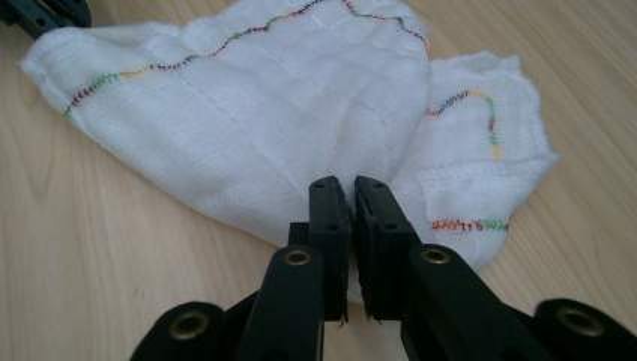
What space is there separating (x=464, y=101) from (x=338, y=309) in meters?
0.128

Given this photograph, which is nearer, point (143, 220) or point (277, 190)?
point (277, 190)

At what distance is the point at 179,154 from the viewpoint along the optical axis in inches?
4.41

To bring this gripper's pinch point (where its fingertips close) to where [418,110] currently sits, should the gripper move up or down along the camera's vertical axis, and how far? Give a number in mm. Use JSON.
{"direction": "up", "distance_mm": 40}

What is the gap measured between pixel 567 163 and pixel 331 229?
16.7 centimetres

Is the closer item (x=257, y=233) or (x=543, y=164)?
(x=257, y=233)

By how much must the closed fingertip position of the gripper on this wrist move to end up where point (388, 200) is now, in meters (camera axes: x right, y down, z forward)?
(0.010, -0.003, -0.023)

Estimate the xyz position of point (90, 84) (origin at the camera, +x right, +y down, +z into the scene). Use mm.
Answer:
(-81, -35, 116)

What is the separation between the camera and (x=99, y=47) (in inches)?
4.70

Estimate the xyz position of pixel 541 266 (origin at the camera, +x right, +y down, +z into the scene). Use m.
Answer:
(0.104, 0.040, 0.150)

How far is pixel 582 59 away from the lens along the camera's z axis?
0.702 feet

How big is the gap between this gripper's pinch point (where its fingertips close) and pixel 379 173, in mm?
20

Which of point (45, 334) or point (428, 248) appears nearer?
point (428, 248)

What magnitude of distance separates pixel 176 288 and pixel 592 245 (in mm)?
192

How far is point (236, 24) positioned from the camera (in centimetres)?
17.6

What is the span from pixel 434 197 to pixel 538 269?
0.068 metres

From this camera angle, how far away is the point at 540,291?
145 mm

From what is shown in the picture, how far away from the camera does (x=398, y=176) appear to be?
13.1 centimetres

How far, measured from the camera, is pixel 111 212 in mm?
136

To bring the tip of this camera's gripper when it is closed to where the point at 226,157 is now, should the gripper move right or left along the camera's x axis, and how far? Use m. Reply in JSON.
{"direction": "left", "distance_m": 0.041}

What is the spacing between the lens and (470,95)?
16.3cm

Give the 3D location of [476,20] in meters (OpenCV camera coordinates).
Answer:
(0.107, -0.108, 0.217)

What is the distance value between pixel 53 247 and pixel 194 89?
84 mm

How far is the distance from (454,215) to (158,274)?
118 mm

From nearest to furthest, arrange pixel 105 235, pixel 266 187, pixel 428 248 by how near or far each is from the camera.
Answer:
pixel 428 248 → pixel 266 187 → pixel 105 235

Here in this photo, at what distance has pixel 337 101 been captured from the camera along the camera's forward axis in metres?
0.141

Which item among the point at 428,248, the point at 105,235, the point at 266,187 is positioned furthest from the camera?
the point at 105,235
